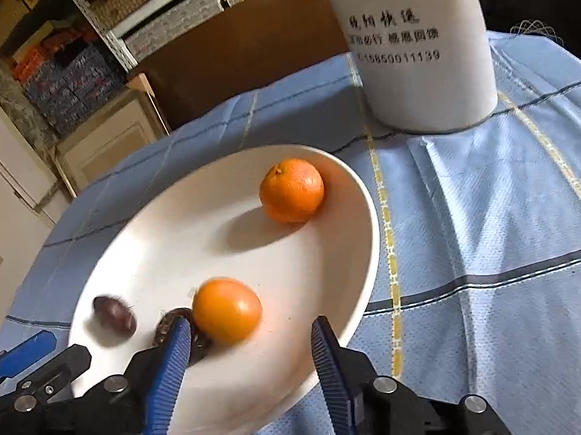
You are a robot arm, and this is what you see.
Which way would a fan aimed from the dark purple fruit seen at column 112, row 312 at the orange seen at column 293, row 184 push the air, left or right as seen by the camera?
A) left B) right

B

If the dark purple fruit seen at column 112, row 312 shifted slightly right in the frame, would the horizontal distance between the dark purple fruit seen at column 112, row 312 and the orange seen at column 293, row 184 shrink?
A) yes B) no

A

